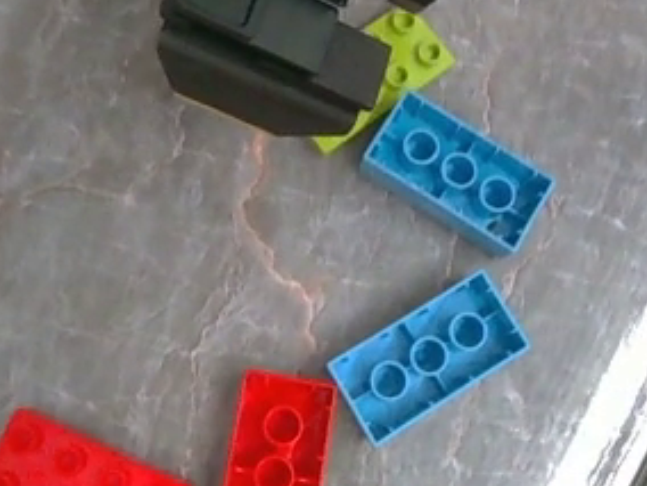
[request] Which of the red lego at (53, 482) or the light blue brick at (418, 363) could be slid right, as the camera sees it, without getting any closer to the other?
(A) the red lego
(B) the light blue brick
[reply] B
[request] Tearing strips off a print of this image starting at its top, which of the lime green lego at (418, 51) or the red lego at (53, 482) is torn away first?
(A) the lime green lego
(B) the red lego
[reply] A
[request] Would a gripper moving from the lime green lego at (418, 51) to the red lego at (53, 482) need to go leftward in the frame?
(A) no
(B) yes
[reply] B
